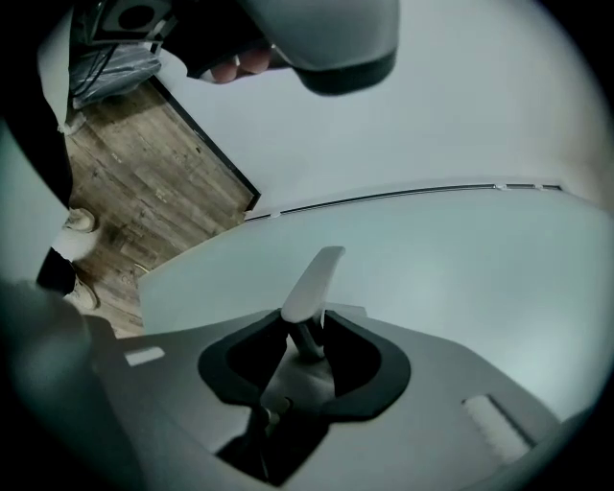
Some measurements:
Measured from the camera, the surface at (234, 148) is 81.0cm away.
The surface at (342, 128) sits 59.3cm from the camera.
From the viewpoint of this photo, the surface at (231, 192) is 98.6cm away.
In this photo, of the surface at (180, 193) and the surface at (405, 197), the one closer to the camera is the surface at (405, 197).
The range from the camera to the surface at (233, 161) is 90.4cm.
